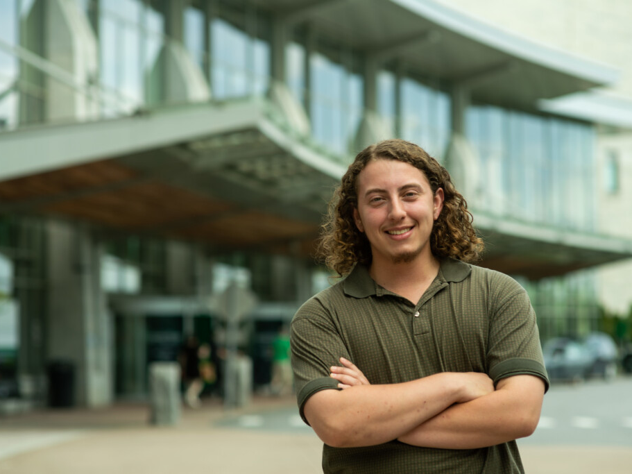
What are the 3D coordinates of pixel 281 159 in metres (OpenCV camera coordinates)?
(-0.70, -1.56, 18.36)

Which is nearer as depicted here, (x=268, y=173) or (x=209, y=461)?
(x=209, y=461)

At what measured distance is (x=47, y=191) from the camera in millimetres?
17752

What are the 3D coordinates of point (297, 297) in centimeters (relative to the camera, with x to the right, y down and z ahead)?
(-67, 215, 3223)

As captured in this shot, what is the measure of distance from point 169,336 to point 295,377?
79.6 feet

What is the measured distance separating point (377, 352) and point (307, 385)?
23cm

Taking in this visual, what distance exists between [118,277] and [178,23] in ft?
23.8

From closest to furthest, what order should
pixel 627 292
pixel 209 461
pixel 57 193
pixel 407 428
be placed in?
pixel 407 428 < pixel 209 461 < pixel 57 193 < pixel 627 292

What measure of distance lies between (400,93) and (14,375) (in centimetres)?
1833

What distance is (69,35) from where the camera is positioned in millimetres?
20068

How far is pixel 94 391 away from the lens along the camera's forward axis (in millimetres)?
22867

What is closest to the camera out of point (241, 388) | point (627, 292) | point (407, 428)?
point (407, 428)

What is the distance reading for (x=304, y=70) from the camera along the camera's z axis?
29.1 m

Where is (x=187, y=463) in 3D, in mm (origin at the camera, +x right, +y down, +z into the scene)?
(-1584, 2793, 11197)

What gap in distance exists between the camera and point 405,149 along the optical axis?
9.07ft

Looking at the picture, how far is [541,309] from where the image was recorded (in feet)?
152

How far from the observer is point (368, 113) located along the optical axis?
1247 inches

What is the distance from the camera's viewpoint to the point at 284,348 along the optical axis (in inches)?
997

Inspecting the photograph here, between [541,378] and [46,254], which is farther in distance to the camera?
[46,254]

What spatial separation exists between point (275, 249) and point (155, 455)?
18072 mm

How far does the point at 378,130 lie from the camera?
31.6m

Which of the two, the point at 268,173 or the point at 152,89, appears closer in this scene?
the point at 268,173

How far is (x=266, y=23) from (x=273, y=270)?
8947 mm
